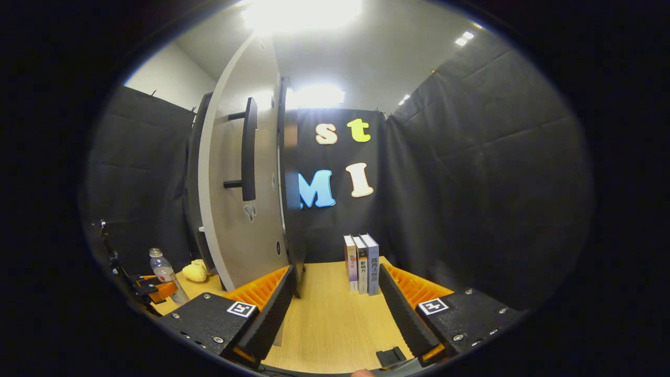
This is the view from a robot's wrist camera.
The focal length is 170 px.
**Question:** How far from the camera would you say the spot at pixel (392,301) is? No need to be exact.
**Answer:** roughly 10 cm

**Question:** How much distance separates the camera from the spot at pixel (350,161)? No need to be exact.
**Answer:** roughly 126 cm

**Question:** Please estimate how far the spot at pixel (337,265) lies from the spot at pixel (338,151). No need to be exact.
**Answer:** roughly 92 cm

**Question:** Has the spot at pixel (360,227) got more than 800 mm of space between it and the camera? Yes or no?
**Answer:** yes

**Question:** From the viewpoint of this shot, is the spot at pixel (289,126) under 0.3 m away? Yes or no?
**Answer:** no

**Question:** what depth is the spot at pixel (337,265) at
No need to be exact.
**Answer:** roughly 76 cm

